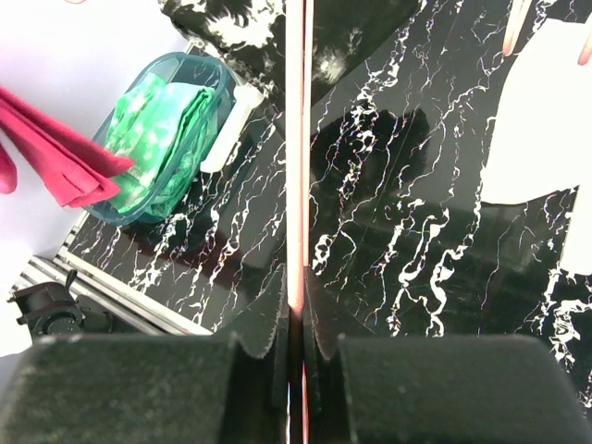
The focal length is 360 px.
The camera is separated from the spot at pixel (410, 42) by 0.64 m.
The camera is separated from the spot at pixel (197, 252) by 0.63 m.
The camera is separated from the spot at pixel (363, 289) by 0.49 m.
The camera is separated from the spot at pixel (355, 168) by 0.58 m.
The camera is separated from the spot at pixel (9, 281) by 0.77 m.
The camera is separated from the spot at pixel (82, 102) by 0.79 m.
